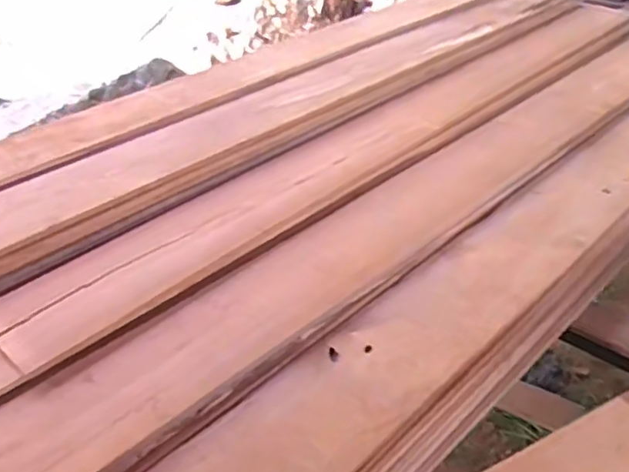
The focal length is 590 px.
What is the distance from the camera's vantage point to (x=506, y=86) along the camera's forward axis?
5.377 ft

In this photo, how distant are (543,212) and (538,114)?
1.215 feet

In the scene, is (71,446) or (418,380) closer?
(71,446)

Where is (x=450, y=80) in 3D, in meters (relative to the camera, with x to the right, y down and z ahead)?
(0.378, -0.432, 1.661)

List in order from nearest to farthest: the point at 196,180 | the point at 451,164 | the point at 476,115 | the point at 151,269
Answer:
1. the point at 151,269
2. the point at 196,180
3. the point at 451,164
4. the point at 476,115

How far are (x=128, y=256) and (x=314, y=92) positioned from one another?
68.8 cm

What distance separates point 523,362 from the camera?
1.01m

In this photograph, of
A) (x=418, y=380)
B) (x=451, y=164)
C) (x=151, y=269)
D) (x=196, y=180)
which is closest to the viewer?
(x=418, y=380)

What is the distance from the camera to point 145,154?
47.58 inches

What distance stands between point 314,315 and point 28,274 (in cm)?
50.0

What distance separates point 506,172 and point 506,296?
15.21 inches

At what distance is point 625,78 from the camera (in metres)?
1.68

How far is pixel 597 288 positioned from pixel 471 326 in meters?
0.42

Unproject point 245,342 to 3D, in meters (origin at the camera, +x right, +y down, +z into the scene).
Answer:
(-0.107, 0.164, 0.894)

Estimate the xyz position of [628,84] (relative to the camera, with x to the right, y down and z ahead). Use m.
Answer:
(0.858, -0.414, 1.652)

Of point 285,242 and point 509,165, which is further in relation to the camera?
point 509,165

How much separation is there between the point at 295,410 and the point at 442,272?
0.39 m

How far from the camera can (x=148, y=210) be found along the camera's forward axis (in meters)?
1.11

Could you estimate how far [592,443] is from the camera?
0.68 meters

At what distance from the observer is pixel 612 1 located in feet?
7.88

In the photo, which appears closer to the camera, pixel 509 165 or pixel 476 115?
pixel 509 165

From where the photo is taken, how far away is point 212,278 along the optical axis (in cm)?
101.1

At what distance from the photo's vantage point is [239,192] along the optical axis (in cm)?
119.2
